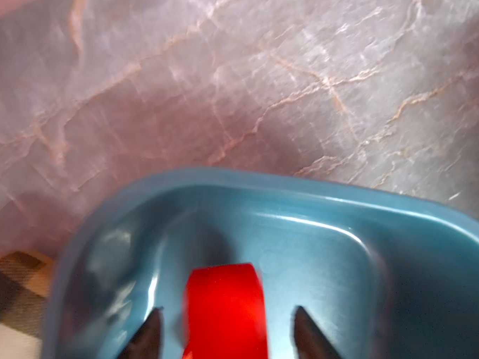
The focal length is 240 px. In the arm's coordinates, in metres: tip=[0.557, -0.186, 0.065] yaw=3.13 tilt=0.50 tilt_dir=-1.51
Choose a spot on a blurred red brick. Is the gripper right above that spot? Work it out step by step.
Blurred red brick: pixel (225, 323)
Spot straight below the gripper: (226, 313)
Offset right in the picture ≈ -0.001 m
Offset up in the picture ≈ -0.004 m
Picture right, in the arm's axes = (cos(yaw), sin(yaw)) = (cos(3.13), sin(3.13)) = (-1.000, 0.012)
Picture up, in the arm's axes = (-sin(yaw), cos(yaw)) = (-0.012, -1.000)
Move = offset right · picture right + offset up · picture up = -0.001 · (-1.000, 0.012) + (-0.004) · (-0.012, -1.000) = (0.001, 0.004) m
New position = tip + move = (0.557, -0.186) + (0.001, 0.004) = (0.558, -0.182) m
Length of the move = √(0.001² + 0.004²) = 0.004 m
Lined up (within 0.02 m)? 0.004 < 0.02, so yes
